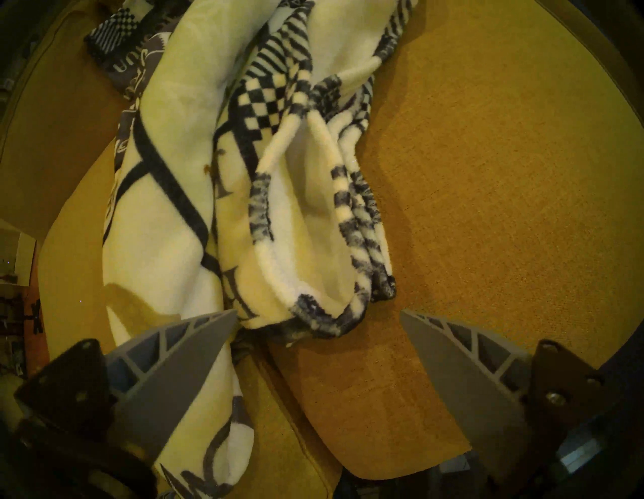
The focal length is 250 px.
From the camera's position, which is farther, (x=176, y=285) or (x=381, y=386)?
(x=381, y=386)

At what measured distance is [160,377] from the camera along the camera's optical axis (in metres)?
0.064

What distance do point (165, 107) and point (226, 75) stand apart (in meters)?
0.066

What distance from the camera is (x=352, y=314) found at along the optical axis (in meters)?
0.141

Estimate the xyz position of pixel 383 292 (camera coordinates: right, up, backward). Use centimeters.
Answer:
(4.9, -3.4, -18.0)

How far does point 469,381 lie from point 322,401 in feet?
0.695

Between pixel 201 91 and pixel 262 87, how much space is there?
46 millimetres

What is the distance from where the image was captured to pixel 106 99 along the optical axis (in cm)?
36.9

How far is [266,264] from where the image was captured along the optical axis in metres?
0.153

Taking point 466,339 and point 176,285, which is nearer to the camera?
point 466,339

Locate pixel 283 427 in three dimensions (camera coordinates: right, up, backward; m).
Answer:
(-0.039, -0.211, -0.264)

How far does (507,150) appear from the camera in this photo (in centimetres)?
18.3

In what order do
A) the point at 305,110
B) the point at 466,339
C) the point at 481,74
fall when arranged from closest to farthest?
the point at 466,339, the point at 305,110, the point at 481,74

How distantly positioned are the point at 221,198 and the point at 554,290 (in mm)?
283

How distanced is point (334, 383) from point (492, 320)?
0.493 feet

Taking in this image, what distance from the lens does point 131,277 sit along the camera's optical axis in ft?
0.527

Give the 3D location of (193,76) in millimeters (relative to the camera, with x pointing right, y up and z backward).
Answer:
(-90, 124, -159)

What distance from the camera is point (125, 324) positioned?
167mm

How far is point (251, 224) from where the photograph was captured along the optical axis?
0.519ft

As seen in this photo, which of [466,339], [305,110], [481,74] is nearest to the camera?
[466,339]

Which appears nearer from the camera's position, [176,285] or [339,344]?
[176,285]

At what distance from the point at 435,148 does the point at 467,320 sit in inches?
5.77

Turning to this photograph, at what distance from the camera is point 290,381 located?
0.827 feet
